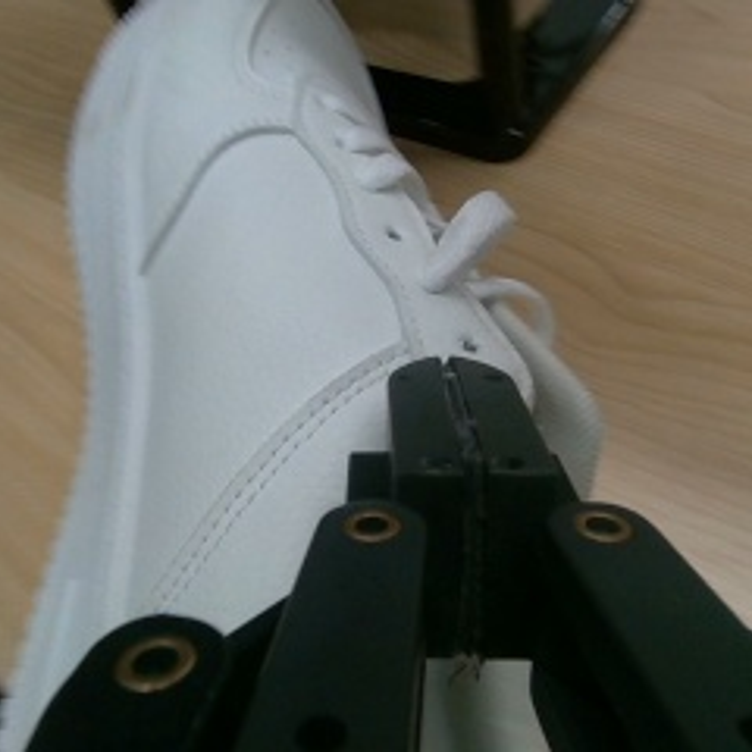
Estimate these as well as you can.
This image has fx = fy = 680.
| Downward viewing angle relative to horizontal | 55 deg |
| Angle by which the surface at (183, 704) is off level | 41 deg |
